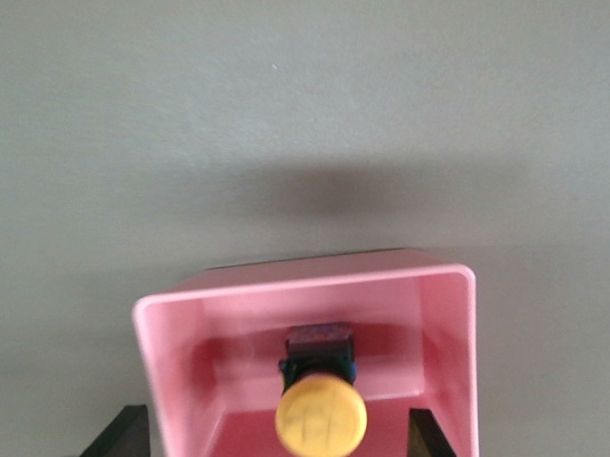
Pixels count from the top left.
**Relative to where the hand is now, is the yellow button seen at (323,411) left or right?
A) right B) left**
A) right

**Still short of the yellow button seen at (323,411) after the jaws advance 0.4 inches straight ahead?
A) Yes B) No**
A) Yes

